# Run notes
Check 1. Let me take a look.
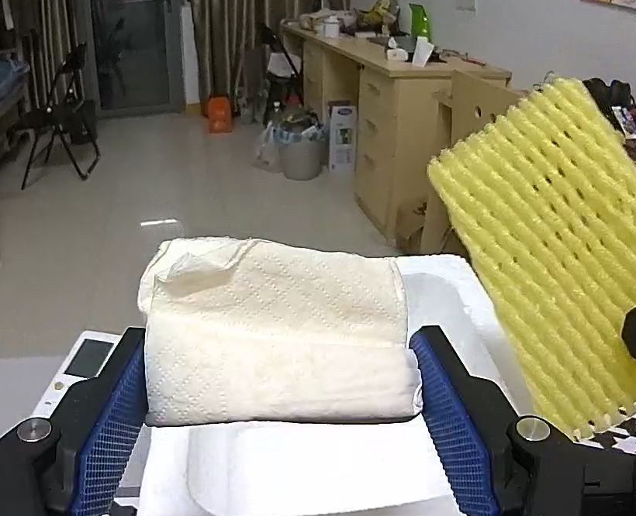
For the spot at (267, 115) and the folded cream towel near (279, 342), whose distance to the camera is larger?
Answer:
The farther one is the spot at (267, 115).
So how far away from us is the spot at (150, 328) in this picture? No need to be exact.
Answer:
I'd say 4 inches.
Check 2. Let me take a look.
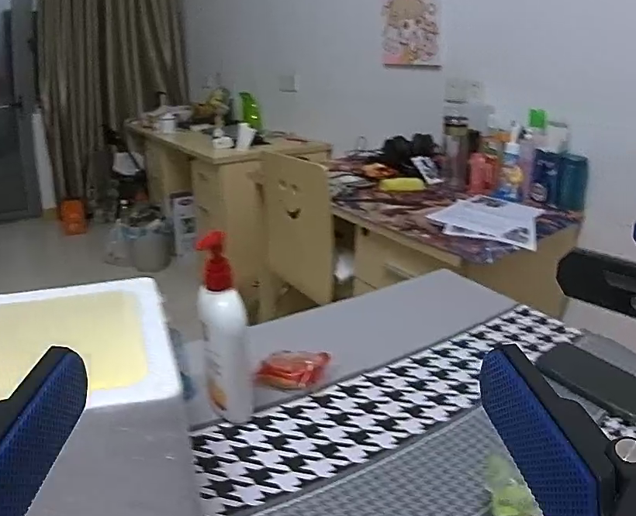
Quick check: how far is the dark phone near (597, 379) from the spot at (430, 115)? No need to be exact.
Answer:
That's roughly 52 inches.
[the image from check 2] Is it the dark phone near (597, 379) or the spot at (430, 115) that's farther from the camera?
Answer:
The spot at (430, 115).
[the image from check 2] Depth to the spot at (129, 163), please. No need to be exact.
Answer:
Looks like 119 inches.
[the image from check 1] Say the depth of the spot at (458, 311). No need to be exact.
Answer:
Roughly 10 inches.
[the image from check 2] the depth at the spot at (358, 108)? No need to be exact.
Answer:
The depth is 77 inches.
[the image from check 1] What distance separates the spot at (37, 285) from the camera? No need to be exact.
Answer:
67 inches, roughly.
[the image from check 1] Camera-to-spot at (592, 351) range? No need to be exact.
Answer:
5 inches or so.
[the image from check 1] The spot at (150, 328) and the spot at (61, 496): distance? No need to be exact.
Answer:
Looks like 2 inches.
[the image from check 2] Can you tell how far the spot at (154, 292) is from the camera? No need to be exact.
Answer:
16 inches or so.
